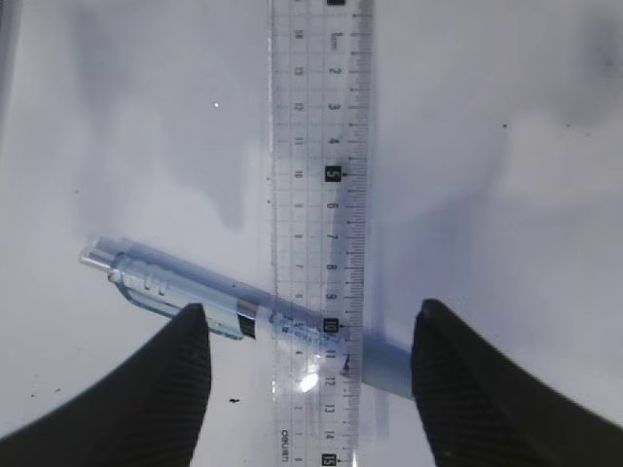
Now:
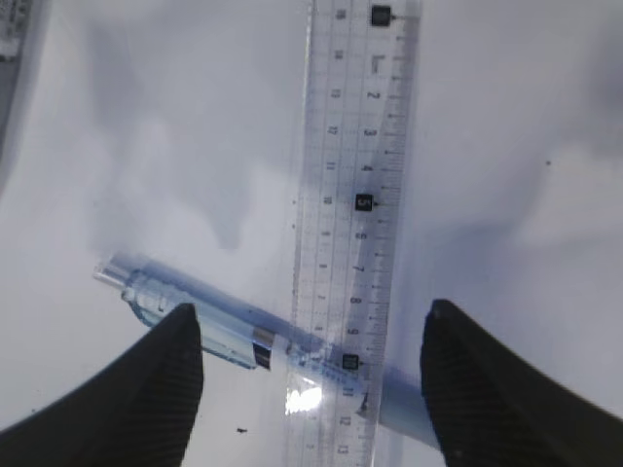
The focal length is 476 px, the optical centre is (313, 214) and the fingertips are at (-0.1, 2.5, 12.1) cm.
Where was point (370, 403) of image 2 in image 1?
[352, 363]
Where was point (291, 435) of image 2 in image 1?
[280, 399]
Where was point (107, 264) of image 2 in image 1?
[92, 248]
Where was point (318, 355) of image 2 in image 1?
[300, 321]
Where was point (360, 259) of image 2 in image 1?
[333, 227]
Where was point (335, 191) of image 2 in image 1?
[305, 164]
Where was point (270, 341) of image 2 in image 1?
[253, 311]
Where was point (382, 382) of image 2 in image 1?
[362, 343]
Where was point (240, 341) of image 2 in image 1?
[226, 313]
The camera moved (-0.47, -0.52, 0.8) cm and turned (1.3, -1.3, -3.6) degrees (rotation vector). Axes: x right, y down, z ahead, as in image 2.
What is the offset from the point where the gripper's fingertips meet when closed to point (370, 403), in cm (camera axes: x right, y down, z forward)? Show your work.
Same point in image 1: (352, 363)
Lens distortion: small
Without the rotation = (352, 363) rotated by (-1.3, 1.3, 3.6) degrees = (353, 378)
Parallax in y = 378 − 403 = -25 px
Pixels from centre = 378 − 214 = 164 px
Depth = (focal length × move down − pixels from centre × move ahead) / parallax = (476 × (-0.52) − 164 × 0.8) / (-25) = (-247.52 − 131.2) / (-25) = -378.72 / (-25) = 15.1 cm
Right of the camera = (x − centre x) × depth / focal length = (370 − 313) × 15.1 / 476 = 1.8 cm
Down from the camera = (y − centre y) × depth / focal length = (403 − 214) × 15.1 / 476 = 6.0 cm
From the fingertips = (right, down, depth) − fingertips = (1.8, 6.0, 15.1) − (-0.1, 2.5, 12.1) = (1.9, 3.5, 3.0) cm
Between the fingers? no
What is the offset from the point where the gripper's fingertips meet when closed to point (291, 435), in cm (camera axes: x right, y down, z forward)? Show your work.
Same point in image 1: (280, 399)
Lens distortion: small
Without the rotation = (280, 399) rotated by (-1.3, 1.3, 3.6) degrees = (279, 409)
Parallax in y = 409 − 435 = -26 px
Pixels from centre = 409 − 214 = 195 px
Depth = (focal length × move down − pixels from centre × move ahead) / parallax = (476 × (-0.52) − 195 × 0.8) / (-26) = (-247.52 − 156) / (-26) = -403.52 / (-26) = 15.5 cm
Right of the camera = (x − centre x) × depth / focal length = (291 − 313) × 15.5 / 476 = -0.7 cm
Down from the camera = (y − centre y) × depth / focal length = (435 − 214) × 15.5 / 476 = 7.2 cm
From the fingertips = (right, down, depth) − fingertips = (-0.7, 7.2, 15.5) − (-0.1, 2.5, 12.1) = (-0.6, 4.7, 3.4) cm
Between the fingers? no
